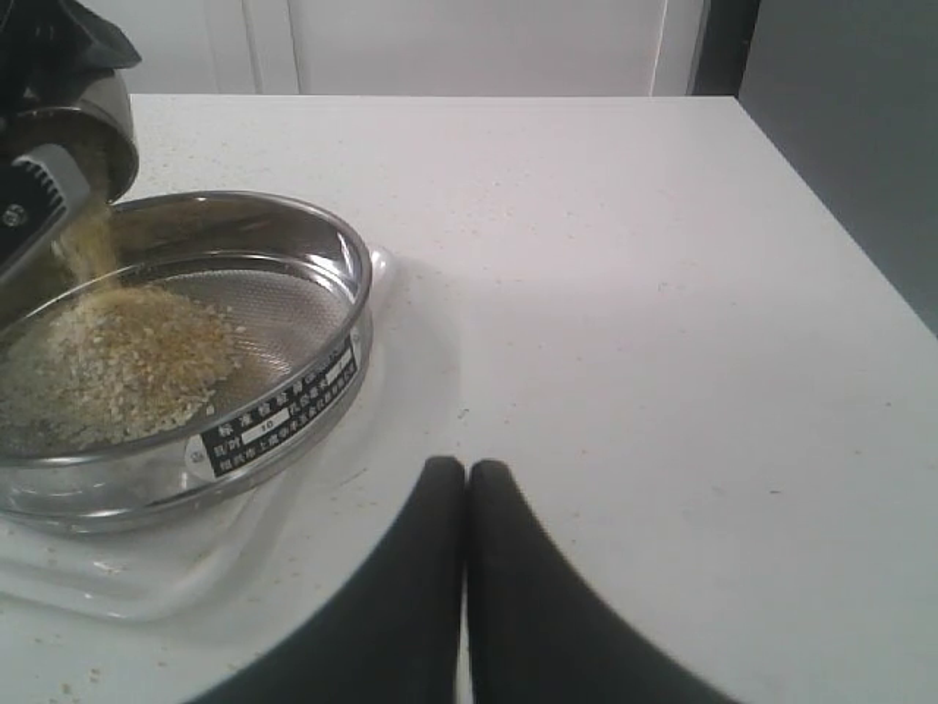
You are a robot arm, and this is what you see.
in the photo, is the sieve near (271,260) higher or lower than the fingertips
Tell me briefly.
The sieve near (271,260) is higher in the photo.
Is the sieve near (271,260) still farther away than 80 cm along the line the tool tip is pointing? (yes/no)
No
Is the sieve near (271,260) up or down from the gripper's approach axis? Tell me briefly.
Move the gripper down.
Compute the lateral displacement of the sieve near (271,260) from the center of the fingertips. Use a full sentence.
The left/right displacement of the sieve near (271,260) relative to the tool tip is 112 mm left.
